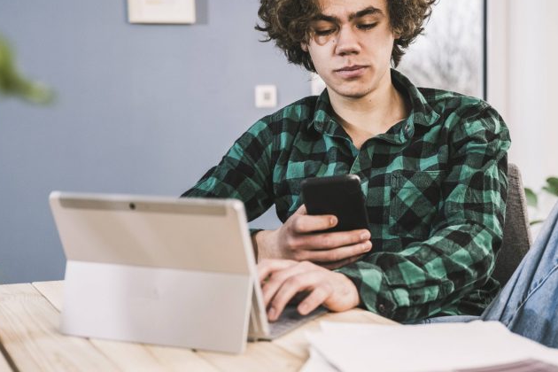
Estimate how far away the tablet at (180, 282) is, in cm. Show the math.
Opposite edges: (62, 305), (314, 317)
Physical size ≈ 27.1 cm
Apparent size = √((314 − 62)² + (317 − 305)²) = 252 px
Focal length ≈ 750 px
Depth = focal length × physical size ÷ apparent size = 750 × 27.1 ÷ 252 = 80.7 cm
